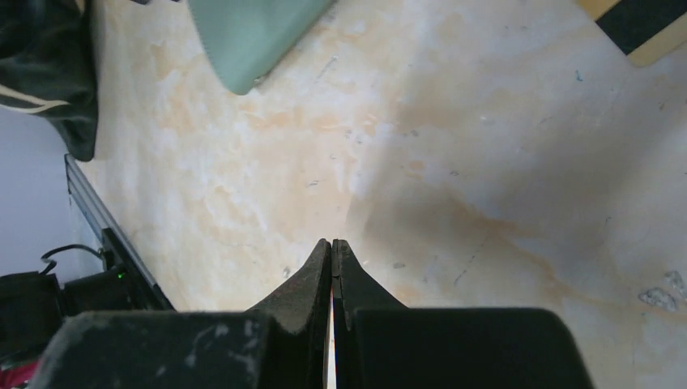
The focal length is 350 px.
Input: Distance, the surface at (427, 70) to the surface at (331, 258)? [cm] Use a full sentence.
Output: The distance separating the surface at (427, 70) and the surface at (331, 258) is roughly 8 centimetres.
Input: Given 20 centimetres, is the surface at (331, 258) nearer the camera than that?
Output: yes
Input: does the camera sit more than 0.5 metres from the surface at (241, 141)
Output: no
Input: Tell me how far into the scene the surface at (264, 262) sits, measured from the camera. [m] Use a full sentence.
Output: From where the picture was taken, the surface at (264, 262) is about 0.23 metres away.
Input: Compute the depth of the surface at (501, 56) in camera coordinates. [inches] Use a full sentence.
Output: Measured from the camera, the surface at (501, 56) is 4 inches away.
